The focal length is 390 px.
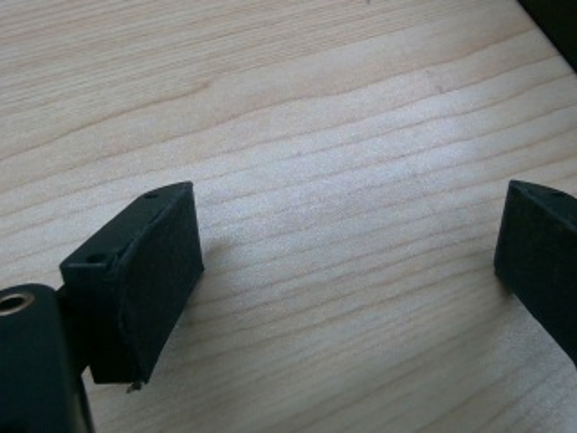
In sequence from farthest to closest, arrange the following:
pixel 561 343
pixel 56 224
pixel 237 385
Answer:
1. pixel 56 224
2. pixel 237 385
3. pixel 561 343

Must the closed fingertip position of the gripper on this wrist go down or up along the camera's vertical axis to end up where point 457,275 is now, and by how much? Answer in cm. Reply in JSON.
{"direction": "down", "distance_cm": 1.9}

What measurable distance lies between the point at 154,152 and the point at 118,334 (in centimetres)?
6.7

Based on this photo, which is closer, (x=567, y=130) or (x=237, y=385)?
(x=237, y=385)

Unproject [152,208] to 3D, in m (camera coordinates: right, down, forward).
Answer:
(-0.026, -0.002, 0.077)

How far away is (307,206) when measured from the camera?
0.353 ft

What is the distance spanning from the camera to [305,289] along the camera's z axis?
98 millimetres

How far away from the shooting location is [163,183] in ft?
0.374

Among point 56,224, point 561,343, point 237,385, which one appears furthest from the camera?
point 56,224

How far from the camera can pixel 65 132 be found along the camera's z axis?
12.4 centimetres

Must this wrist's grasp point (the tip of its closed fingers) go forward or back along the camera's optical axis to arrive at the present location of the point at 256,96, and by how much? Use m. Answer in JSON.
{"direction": "forward", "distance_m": 0.018}

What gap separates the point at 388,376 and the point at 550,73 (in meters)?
0.110

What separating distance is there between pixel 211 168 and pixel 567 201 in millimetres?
88

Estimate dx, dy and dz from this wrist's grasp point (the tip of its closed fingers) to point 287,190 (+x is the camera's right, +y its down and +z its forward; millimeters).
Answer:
(-14, -3, 3)

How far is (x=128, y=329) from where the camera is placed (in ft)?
0.212

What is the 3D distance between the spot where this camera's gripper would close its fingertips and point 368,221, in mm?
10

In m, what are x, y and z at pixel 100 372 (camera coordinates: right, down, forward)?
(-0.031, 0.026, 0.067)

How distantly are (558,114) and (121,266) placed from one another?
0.127m

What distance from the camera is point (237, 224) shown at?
107 millimetres

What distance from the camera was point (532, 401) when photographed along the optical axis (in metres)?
0.083

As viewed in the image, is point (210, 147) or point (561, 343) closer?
point (561, 343)

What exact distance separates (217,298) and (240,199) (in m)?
0.028

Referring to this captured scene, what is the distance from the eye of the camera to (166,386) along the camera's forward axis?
91 mm

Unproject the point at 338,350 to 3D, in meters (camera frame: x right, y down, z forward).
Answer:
(0.012, 0.032, 0.091)

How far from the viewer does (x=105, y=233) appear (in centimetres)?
7.0

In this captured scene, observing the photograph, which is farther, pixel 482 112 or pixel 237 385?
pixel 482 112

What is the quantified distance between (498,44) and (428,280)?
3.52 inches
